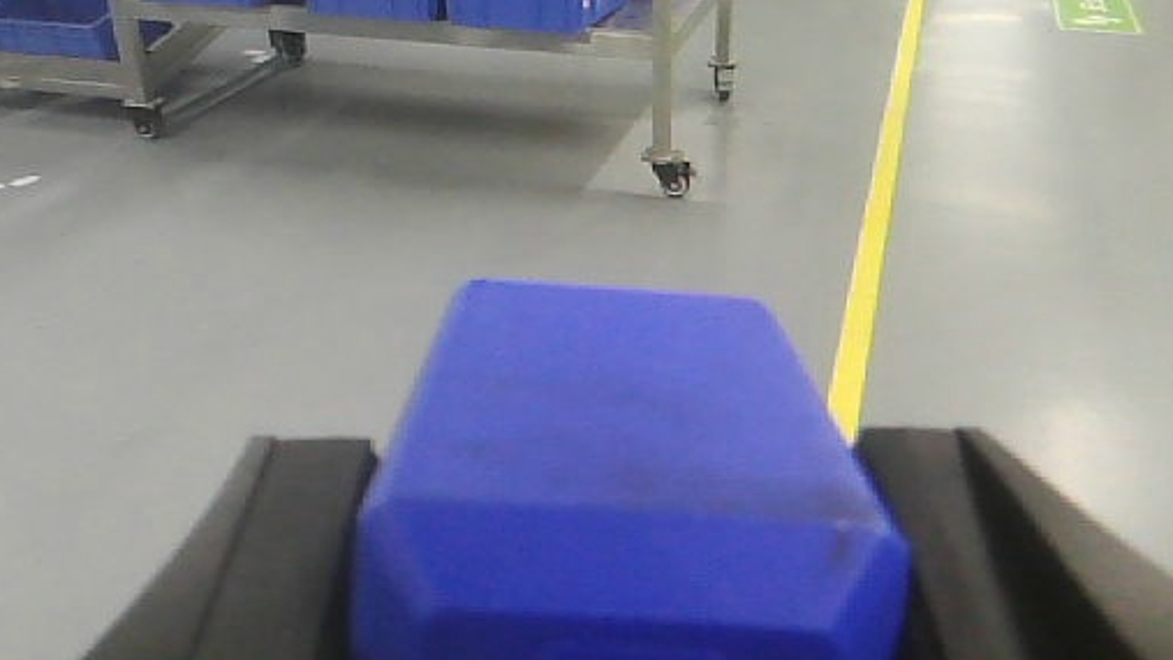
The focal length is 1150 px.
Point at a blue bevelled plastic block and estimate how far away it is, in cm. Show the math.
Position in the image: (628, 531)
Edge pixels: (357, 537), (901, 537)
Span in pixels = 901 - 357 = 544 px
Real span ~ 3.9 cm
Depth = focal length * real span / span in pixels = 1150 * 3.9 / 544 = 8.2 cm
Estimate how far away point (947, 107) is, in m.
2.97
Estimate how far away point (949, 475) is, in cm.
9.9
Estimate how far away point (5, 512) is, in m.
1.67
